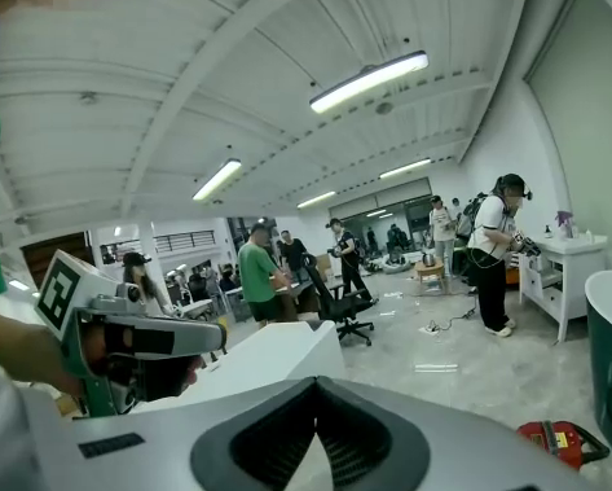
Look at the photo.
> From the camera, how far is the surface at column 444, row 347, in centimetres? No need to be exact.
About 137 centimetres.
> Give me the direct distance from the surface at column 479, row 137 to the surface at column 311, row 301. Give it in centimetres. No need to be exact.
About 433 centimetres.
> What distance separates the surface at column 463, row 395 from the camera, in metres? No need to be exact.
About 0.80 metres.
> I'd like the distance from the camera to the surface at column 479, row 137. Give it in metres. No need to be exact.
About 2.82 metres.
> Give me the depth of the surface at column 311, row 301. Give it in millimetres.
About 2912 millimetres.
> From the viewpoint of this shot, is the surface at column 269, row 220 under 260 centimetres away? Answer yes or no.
No.
